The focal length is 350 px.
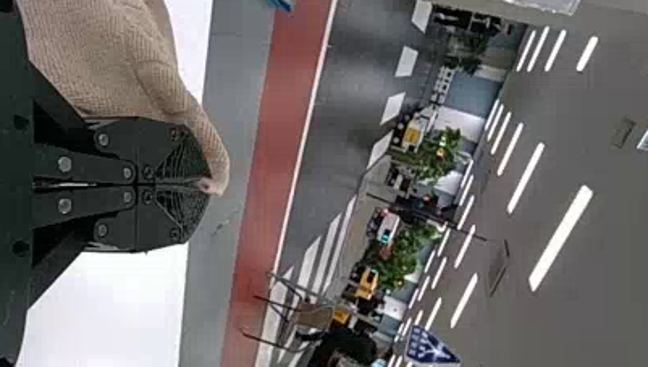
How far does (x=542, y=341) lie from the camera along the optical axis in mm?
3299

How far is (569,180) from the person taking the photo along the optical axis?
4.11 m

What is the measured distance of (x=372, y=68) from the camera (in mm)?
4744

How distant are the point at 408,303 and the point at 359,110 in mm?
9413

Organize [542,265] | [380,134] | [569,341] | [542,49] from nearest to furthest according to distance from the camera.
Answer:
[569,341] < [542,265] < [380,134] < [542,49]

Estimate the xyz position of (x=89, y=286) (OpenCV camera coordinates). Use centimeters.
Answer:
(-32.5, 14.4, 48.3)

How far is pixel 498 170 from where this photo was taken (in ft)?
27.66

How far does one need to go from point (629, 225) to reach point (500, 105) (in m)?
10.30

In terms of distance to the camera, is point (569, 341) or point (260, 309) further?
point (260, 309)

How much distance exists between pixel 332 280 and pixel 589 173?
526.7 cm

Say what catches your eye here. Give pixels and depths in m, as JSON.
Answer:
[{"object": "blue sign", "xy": [430, 348], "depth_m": 3.208}, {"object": "grey ceiling", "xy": [606, 257], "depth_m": 2.787}, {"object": "dimmer ceiling", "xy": [598, 316], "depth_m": 2.606}]

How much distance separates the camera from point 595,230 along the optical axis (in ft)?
10.19

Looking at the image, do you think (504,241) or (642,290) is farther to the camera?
(504,241)

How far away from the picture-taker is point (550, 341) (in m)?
3.15

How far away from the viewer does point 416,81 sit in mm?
8955

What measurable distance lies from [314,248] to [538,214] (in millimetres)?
3130

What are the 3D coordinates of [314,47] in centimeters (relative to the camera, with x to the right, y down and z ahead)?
(-7.8, -109.3, 281.5)

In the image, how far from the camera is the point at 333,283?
25.913ft
